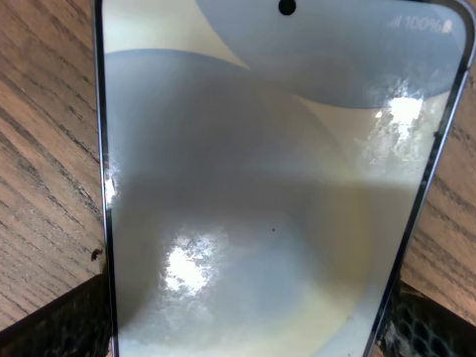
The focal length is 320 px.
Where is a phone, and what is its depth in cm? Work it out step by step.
Pixel: (260, 178)
Edge pixels: (104, 178), (429, 178)
Span in pixels = 429 - 104 = 325 px
Real span ≈ 8.3 cm
Distance = focal length * real span / span in pixels = 320 * 8.3 / 325 = 8.2 cm
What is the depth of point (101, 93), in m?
0.07
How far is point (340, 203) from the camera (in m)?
0.08
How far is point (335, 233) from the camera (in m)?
0.09
